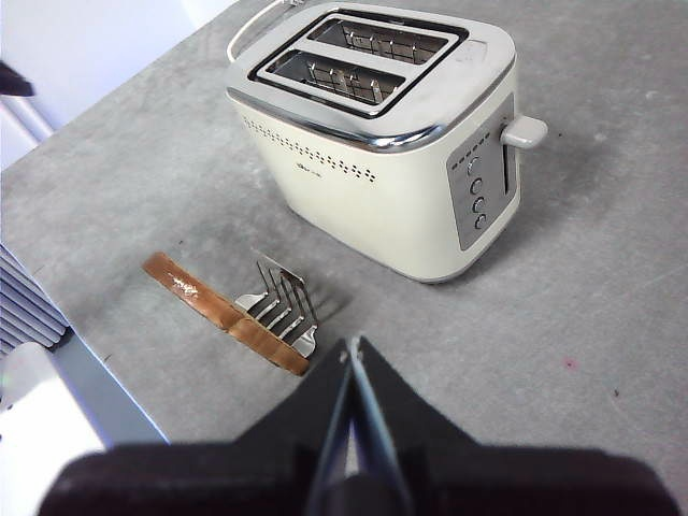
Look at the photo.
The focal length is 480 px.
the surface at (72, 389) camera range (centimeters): 50.0
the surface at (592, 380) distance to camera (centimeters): 36.5
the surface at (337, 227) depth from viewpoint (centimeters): 47.4
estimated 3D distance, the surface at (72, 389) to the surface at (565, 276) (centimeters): 49.4
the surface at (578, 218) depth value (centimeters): 45.8
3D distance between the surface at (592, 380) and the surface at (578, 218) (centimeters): 16.1
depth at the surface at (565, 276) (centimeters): 42.4
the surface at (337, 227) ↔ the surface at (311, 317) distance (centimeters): 9.2
